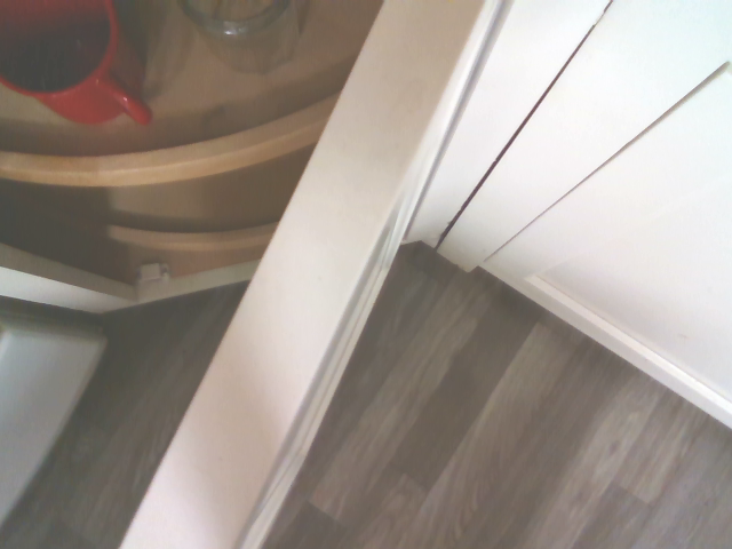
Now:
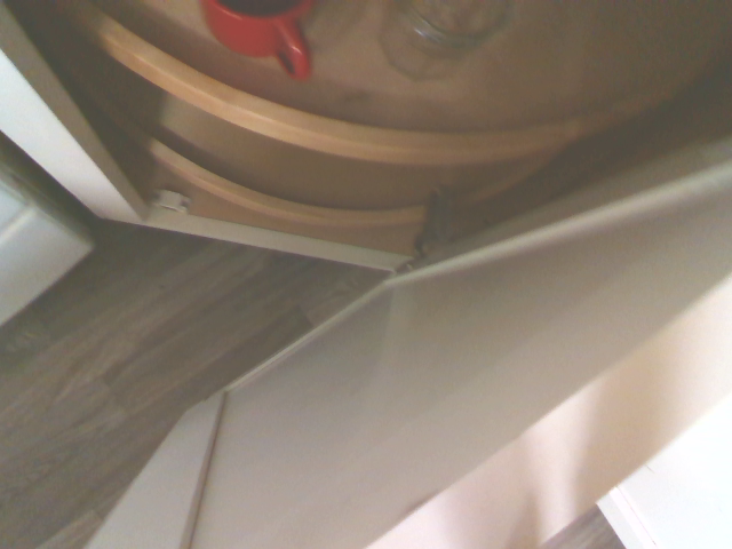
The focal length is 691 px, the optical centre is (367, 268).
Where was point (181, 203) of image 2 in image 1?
[161, 271]
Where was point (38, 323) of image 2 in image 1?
[91, 426]
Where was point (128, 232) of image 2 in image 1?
[135, 315]
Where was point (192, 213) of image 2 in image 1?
[175, 275]
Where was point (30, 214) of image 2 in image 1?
[7, 338]
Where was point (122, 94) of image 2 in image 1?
[65, 197]
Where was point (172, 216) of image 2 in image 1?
[158, 286]
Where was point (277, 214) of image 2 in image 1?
[245, 245]
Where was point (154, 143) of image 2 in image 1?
[110, 228]
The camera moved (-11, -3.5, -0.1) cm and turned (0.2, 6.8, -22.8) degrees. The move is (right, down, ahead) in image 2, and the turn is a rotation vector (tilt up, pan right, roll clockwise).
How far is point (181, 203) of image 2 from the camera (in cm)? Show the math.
Match in image 1: (161, 271)
Lens distortion: small
With the camera's turn undone = (161, 271) rotated by (-0.2, -6.8, 22.8) degrees = (86, 173)
Parallax in x = 86 - 181 = -95 px
Pixels from centre = 86 - 367 = -281 px
Depth = (focal length × move right - pixels from centre × move ahead) / parallax = (691 × (-11) - (-281) × (-0.1)) / (-95) = (-7601 - 28.1) / (-95) = -7629.1 / (-95) = 80.3 cm
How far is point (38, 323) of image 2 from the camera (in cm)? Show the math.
Match in image 1: (91, 426)
Lens distortion: small
With the camera's turn undone = (91, 426) rotated by (-0.2, -6.8, 22.8) degrees = (-51, 295)
Parallax in x = -51 - 38 = -89 px
Pixels from centre = -51 - 367 = -418 px
Depth = (focal length × move right - pixels from centre × move ahead) / parallax = (691 × (-11) - (-418) × (-0.1)) / (-89) = (-7601 - 41.8) / (-89) = -7642.8 / (-89) = 85.9 cm
